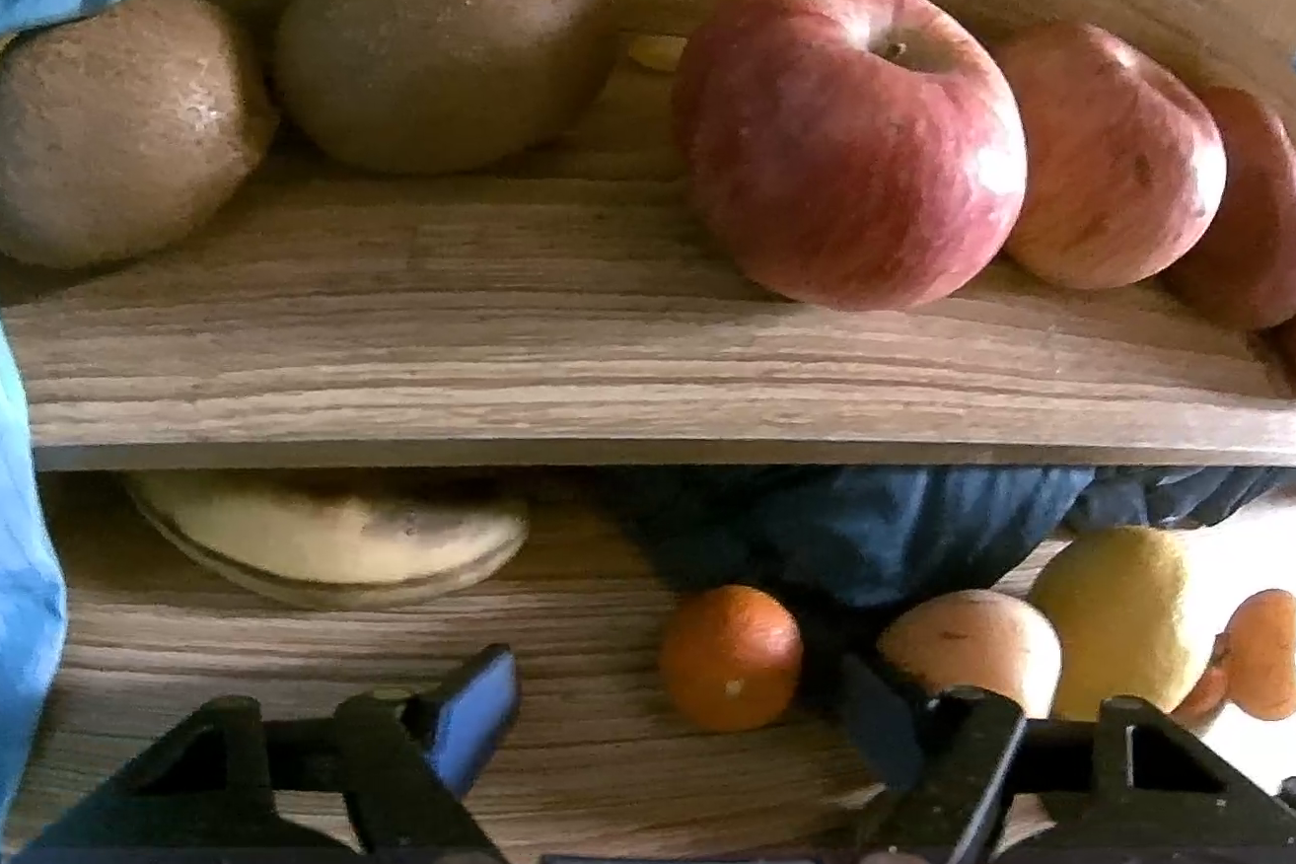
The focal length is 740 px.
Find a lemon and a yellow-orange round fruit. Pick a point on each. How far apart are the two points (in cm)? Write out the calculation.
Lemon: at (1115, 597), depth ≈ 15.7 cm
Yellow-orange round fruit: at (731, 659), depth ≈ 14.9 cm
Gap in the image plane ≈ 9.7 cm
Depth gap = 15.7 - 14.9 = 0.8 cm
Straight-line distance = √(gap in the image plane² + depth gap²) = √(9.7² + 0.8²) = 9.7 cm
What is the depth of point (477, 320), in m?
0.120
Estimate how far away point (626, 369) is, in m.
0.124
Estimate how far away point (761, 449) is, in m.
0.131
